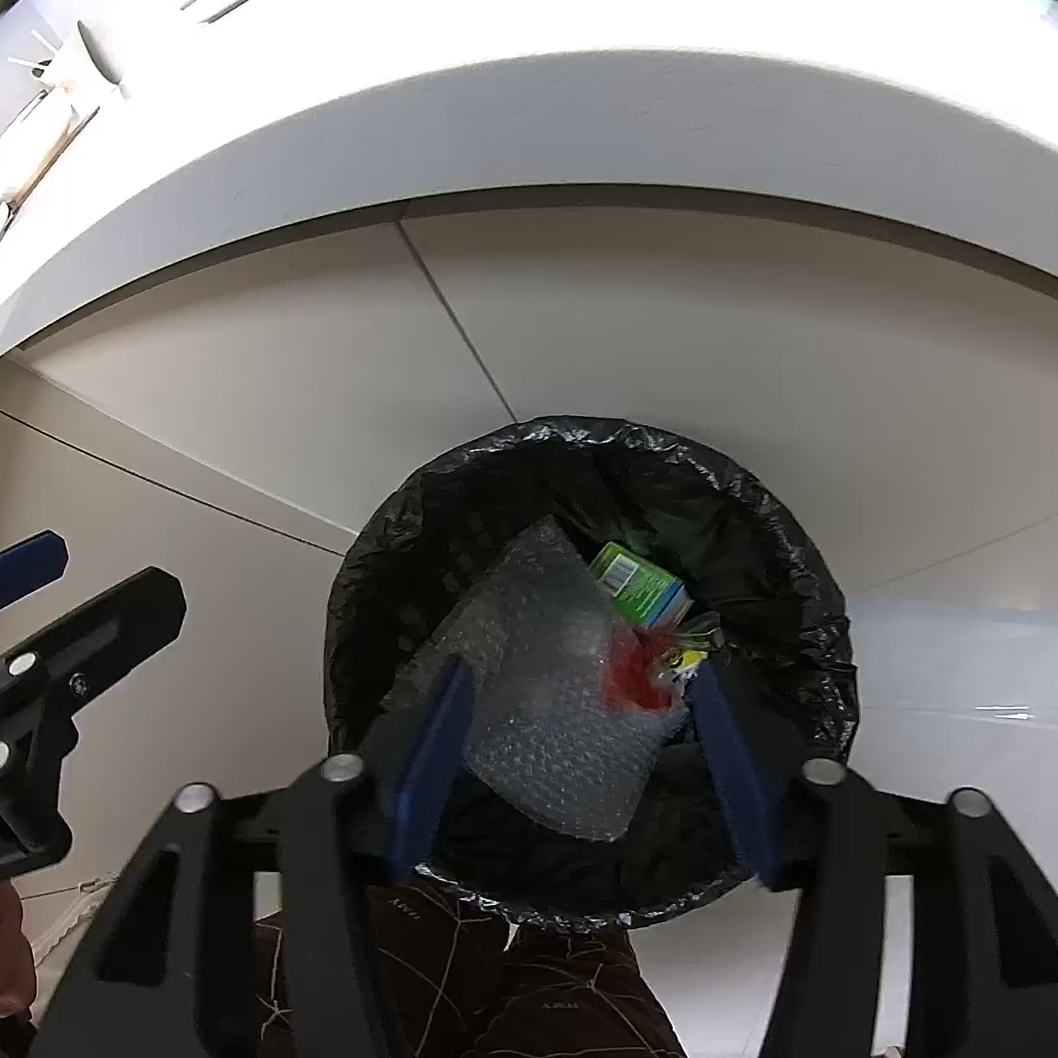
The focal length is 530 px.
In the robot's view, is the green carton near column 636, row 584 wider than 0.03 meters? Yes
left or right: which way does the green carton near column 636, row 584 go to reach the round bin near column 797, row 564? Right
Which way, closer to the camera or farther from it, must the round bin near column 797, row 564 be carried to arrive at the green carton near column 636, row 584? Farther
